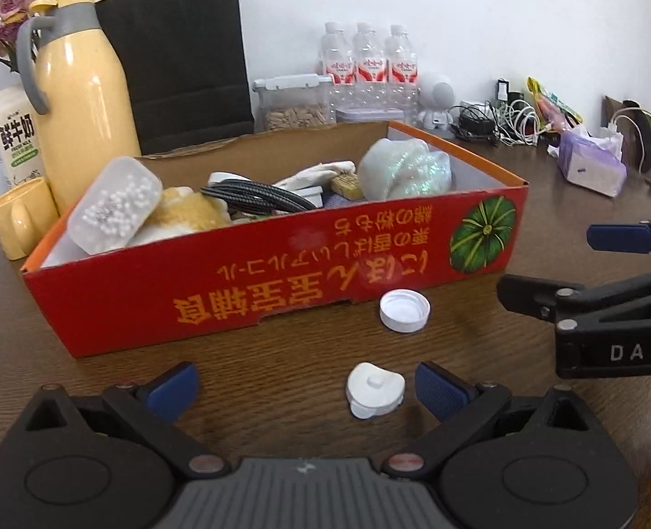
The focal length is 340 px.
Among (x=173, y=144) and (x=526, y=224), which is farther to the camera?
(x=173, y=144)

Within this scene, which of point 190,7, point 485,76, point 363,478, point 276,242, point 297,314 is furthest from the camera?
point 485,76

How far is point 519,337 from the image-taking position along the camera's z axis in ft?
0.602

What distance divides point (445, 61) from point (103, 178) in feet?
2.295

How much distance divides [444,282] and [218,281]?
148 mm

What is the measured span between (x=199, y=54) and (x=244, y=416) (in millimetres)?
488

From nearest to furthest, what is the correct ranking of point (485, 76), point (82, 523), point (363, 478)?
point (82, 523) → point (363, 478) → point (485, 76)

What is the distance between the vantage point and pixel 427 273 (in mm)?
216

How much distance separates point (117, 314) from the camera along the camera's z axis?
16.5 centimetres

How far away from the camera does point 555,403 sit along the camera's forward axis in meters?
0.074

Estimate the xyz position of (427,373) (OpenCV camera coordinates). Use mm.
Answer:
(40, 42, 125)

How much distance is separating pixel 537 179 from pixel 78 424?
22.14 inches

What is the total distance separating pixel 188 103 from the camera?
1.468ft

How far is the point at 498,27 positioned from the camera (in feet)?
1.876

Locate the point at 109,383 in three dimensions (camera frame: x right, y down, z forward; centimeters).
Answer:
(-12.5, 6.9, 16.1)

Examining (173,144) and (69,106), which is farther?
(173,144)

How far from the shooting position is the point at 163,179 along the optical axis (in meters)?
0.342

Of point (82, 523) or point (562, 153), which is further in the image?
point (562, 153)

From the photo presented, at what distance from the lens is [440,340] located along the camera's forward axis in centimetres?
18.7

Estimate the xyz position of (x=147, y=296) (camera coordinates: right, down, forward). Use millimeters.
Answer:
(-95, 17, 165)

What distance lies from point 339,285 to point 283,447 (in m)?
0.098

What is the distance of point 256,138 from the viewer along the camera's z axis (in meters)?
0.351

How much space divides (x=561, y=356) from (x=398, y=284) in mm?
127
